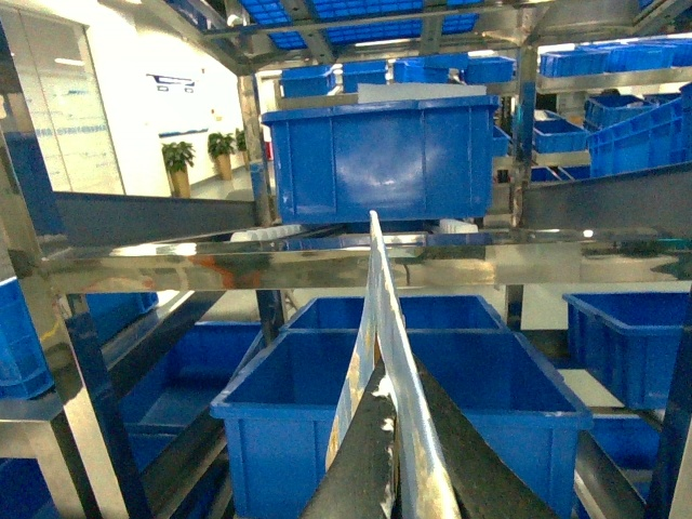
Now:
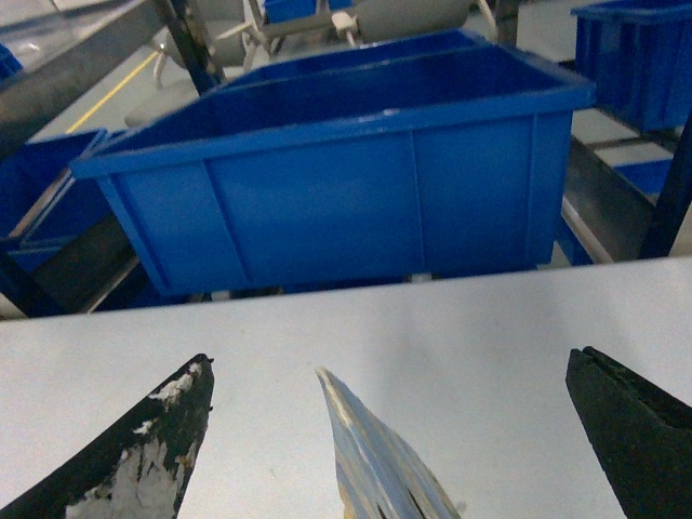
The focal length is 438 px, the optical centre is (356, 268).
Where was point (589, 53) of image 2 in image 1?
[579, 333]
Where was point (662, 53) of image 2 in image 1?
[634, 354]
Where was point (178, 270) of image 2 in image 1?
[261, 497]
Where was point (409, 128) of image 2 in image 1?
hidden
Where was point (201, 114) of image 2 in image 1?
[281, 350]
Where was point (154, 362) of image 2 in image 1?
out of view
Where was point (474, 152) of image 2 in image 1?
[509, 445]
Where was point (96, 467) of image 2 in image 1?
on the gripper
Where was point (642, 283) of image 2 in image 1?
out of view
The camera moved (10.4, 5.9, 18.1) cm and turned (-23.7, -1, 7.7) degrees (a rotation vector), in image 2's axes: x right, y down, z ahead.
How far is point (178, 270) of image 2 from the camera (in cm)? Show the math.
Same point in image 1: (261, 497)
Lens distortion: small
Corrected for the turn = (261, 497) rotated by (23.7, 1, -7.7) degrees = (296, 307)
Shift in x = 296 - 178 = 118 px
Pixels from centre = 296 - 356 = -60 px
Depth = (focal length · move right - pixels from centre · move ahead) / shift = (438 · 10.4 - (-60) · 18.1) / 118 = (4555.2 - (-1086)) / 118 = 5641.2 / 118 = 47.8 cm
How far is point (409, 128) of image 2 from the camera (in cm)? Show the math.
Same point in image 1: hidden, so can't triangulate
Estimated depth ≈ 35.3 cm
